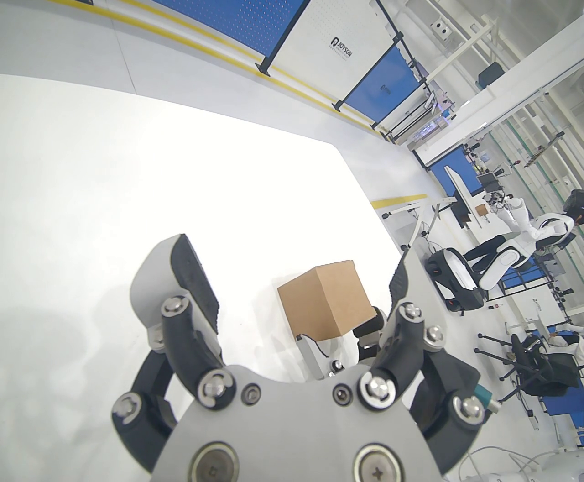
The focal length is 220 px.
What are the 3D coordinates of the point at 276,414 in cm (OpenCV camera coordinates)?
(-0.5, 4.3, 5.2)

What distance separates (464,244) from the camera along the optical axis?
12.992 feet

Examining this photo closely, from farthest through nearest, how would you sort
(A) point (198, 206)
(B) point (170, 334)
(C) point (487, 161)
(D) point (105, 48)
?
(C) point (487, 161) > (D) point (105, 48) > (A) point (198, 206) > (B) point (170, 334)

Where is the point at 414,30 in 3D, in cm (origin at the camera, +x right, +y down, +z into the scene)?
(211.1, -382.6, 366.9)

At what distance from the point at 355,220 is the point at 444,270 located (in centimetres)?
215.3

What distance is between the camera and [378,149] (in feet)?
11.833

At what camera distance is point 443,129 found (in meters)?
4.453

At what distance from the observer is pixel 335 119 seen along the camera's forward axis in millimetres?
2976

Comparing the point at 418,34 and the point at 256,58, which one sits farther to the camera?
the point at 418,34

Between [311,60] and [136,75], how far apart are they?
1.785m

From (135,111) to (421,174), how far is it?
5.472m

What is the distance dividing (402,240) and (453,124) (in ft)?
12.095

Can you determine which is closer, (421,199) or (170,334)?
(170,334)

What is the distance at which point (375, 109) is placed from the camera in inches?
138.77

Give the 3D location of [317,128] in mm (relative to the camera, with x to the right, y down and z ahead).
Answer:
(226, -1263, 2441)

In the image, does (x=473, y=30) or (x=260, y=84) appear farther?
(x=473, y=30)

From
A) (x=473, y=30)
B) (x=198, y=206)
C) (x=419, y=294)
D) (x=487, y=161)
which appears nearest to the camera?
(x=419, y=294)

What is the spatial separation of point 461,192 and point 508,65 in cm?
440.1

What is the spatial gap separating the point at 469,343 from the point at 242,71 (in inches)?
145.78

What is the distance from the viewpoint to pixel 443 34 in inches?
141.37

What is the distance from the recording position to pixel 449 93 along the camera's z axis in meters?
4.233

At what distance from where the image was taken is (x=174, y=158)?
11.36 inches

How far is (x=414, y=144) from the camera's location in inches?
199.95
